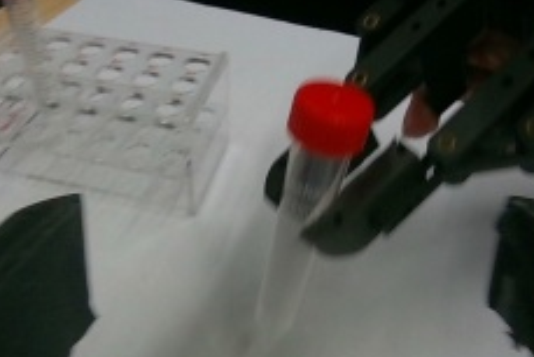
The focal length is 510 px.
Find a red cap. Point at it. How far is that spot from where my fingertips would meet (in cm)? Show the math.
Where the fingertips would meet: pixel (285, 239), depth ≈ 11.4 cm
Red cap: pixel (329, 122), depth ≈ 12.5 cm
Forward = object depth − fingertip depth = 12.5 − 11.4 = 1.1 cm
Right of the fingertips ≈ 1.2 cm
Down from the fingertips ≈ -2.8 cm
Total distance = √(forward² + right² + down²) = √(1.1² + 1.2² + (-2.8)²) = 3.2 cm
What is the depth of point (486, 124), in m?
0.139
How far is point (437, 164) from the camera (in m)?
0.144
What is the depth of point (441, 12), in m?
0.160
